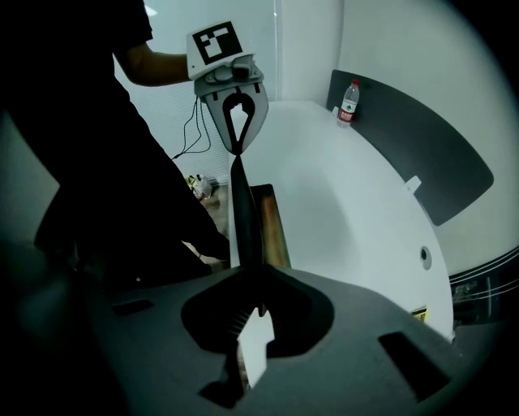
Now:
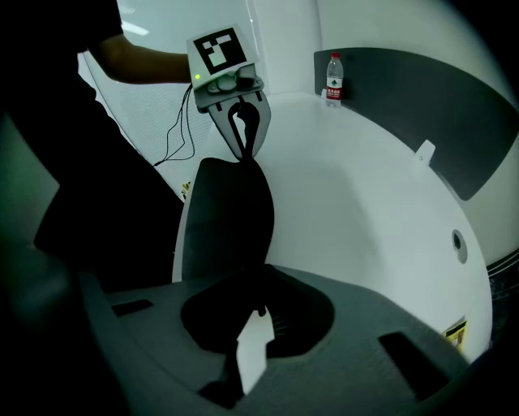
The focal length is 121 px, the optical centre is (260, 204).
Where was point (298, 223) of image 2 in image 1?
[325, 237]
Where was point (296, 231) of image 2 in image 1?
[323, 242]
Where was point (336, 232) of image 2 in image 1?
[346, 243]
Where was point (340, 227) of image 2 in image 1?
[349, 240]
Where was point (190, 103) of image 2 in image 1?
hidden
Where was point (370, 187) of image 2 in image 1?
[367, 213]
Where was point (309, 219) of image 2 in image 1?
[331, 234]
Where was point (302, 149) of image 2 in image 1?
[323, 175]
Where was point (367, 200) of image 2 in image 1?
[365, 222]
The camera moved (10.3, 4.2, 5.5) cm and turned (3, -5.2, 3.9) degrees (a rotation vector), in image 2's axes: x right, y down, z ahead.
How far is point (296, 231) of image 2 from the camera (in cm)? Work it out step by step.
Match in image 1: (323, 242)
Lens distortion: too large to triangulate
Estimated depth ≈ 14.5 cm
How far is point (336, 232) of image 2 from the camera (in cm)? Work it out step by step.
Match in image 1: (346, 243)
Lens distortion: too large to triangulate
Estimated depth ≈ 13.3 cm
